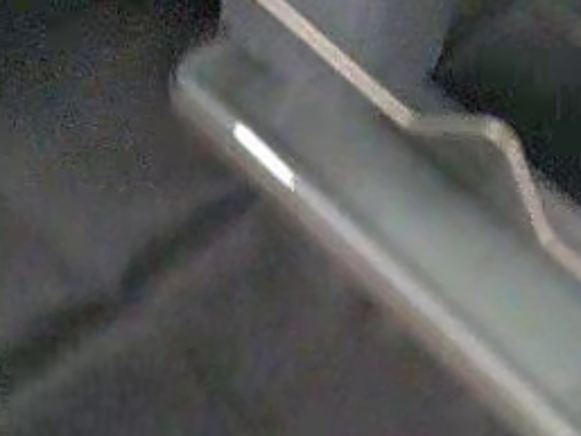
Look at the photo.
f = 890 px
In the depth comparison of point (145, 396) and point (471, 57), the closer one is point (145, 396).
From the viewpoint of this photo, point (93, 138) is 12.4 inches away.
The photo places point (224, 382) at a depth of 10.6 inches.
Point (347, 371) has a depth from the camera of 10.7 inches.
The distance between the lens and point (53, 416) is 10.2 inches.
